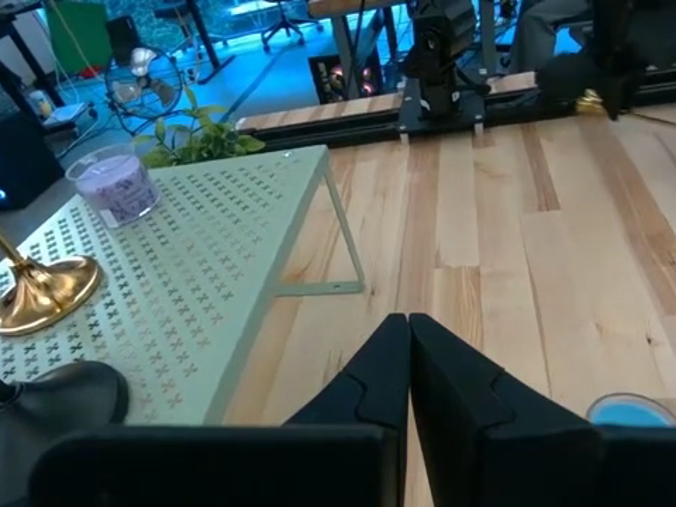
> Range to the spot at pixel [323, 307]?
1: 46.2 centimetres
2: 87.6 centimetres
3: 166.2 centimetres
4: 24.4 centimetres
1
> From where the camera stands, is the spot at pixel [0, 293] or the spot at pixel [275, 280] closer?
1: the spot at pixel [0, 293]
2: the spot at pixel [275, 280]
2
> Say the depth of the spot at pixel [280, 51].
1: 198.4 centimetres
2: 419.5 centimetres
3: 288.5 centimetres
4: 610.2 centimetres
2
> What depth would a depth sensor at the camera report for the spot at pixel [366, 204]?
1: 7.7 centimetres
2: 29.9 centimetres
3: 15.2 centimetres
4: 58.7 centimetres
4
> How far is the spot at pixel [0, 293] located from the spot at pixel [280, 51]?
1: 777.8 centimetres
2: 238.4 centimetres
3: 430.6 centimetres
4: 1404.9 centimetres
3
